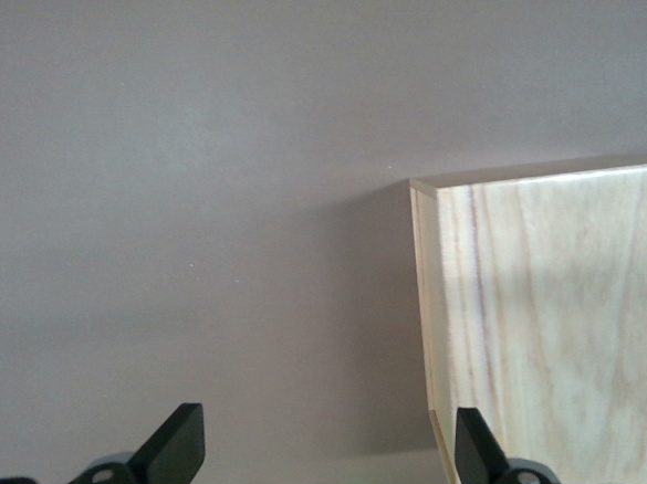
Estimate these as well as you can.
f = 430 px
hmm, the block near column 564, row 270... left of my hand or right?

I'd say right.

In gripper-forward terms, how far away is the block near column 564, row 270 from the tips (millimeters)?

About 214 mm.

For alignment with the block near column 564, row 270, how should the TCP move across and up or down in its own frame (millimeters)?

Move 191 mm to the right and 43 mm up.

